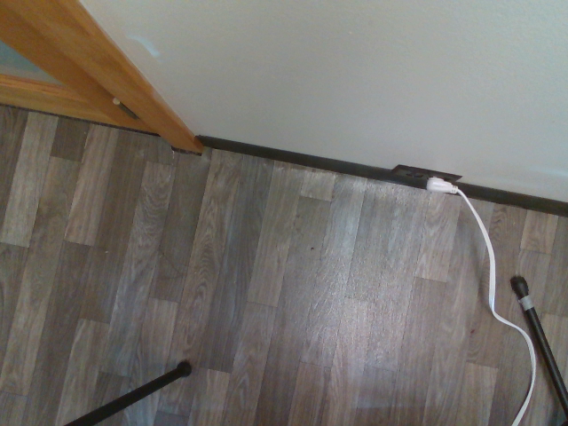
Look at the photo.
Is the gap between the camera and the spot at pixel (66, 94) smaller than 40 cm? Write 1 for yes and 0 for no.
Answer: 0
